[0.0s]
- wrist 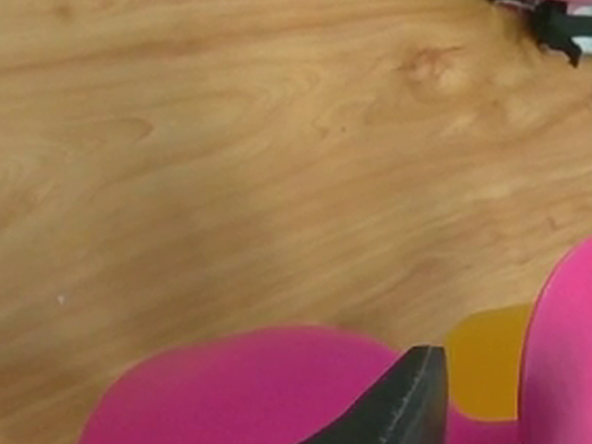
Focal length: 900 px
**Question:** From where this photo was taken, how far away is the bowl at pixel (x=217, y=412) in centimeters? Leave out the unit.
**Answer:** 22.8

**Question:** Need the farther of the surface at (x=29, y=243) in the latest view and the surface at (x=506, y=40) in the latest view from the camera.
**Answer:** surface at (x=506, y=40) in the latest view

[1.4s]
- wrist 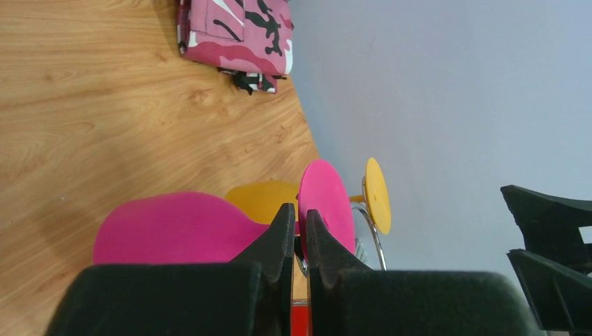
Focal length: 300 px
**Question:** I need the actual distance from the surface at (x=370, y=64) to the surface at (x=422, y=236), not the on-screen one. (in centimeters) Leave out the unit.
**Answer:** 52.0

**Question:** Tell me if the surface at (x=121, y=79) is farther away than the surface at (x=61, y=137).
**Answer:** yes

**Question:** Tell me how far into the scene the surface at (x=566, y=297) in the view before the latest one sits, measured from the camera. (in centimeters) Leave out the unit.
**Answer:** 14.8

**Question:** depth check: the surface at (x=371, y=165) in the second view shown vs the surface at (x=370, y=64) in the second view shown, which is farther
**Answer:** surface at (x=370, y=64) in the second view shown

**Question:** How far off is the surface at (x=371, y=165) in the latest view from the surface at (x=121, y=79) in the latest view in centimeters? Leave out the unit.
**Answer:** 29.5

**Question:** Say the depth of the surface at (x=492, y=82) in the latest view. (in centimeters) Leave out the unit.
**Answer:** 68.2

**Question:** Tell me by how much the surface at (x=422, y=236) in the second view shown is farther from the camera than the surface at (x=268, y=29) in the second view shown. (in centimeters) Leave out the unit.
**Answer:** 37.0

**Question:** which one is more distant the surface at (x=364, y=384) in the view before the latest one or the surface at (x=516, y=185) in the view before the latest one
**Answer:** surface at (x=516, y=185) in the view before the latest one

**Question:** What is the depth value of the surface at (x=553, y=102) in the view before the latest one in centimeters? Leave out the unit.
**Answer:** 55.6

